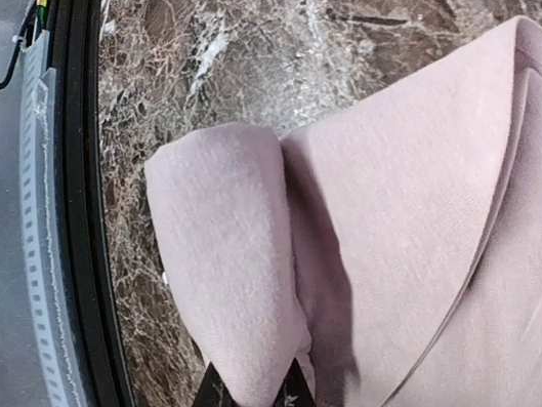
### Depth to pixel (433, 332), please. A rough figure will do.
Estimated at 3 in.

### Is pixel (85, 214) or is the underwear @ (434, 220) the farther one from the camera?
My answer is pixel (85, 214).

### Distance from the underwear @ (434, 220) to pixel (85, 214)? A rough figure will do.
roughly 7 in

### How much deeper does pixel (29, 100) sit in the image than pixel (293, 346)? A rough figure will do.
Depth difference is 6 in.

### quick q: pixel (378, 247) farther from cam than pixel (70, 166)?
no

### What depth does the camera see pixel (175, 253) at? A rough figure will do.
Looks like 3 in.

